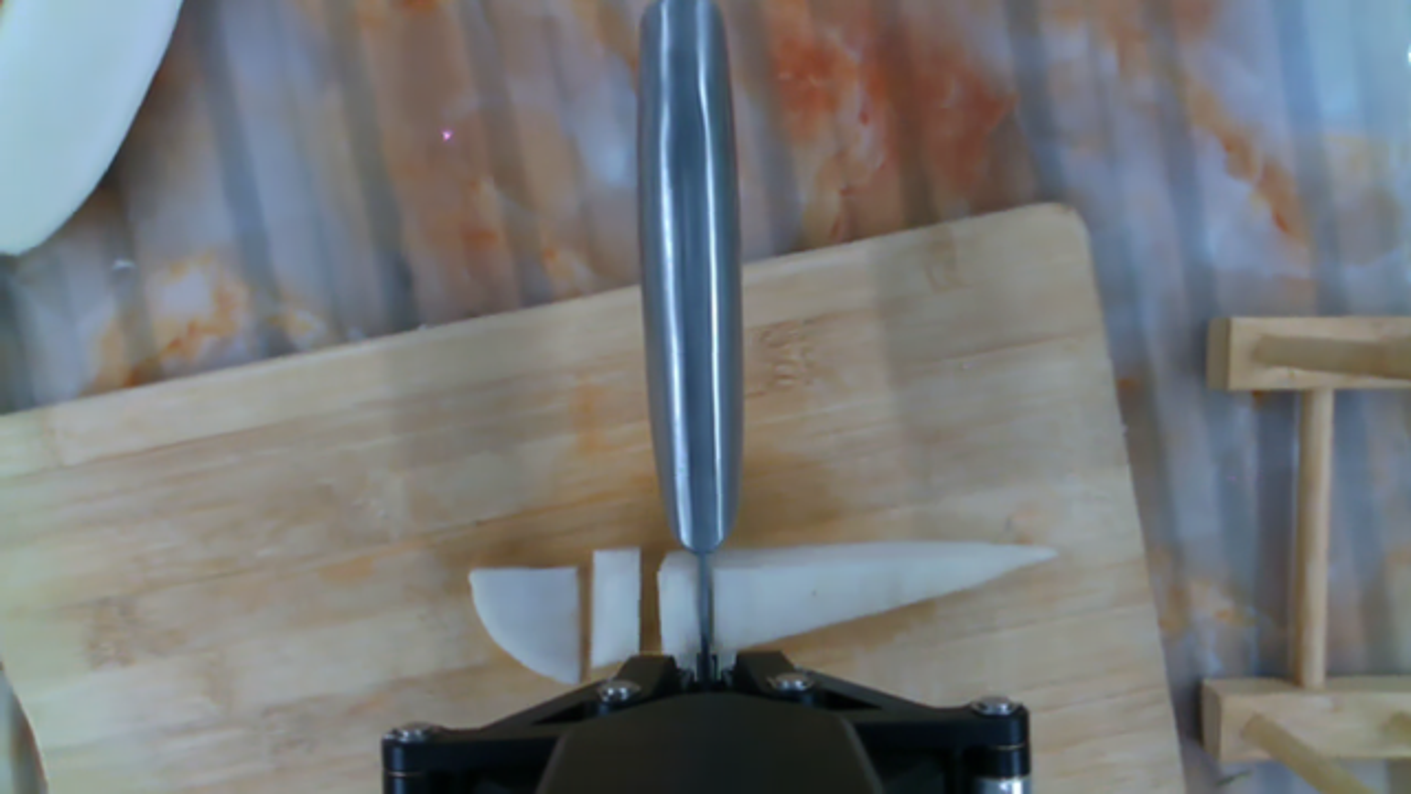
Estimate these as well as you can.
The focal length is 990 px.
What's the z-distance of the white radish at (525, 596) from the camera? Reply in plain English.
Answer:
The white radish at (525, 596) sits about 28.9 cm away.
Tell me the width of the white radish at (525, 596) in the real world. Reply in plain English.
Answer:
That'd be about 2.6 cm.
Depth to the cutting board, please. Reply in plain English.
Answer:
29.4 cm or so.
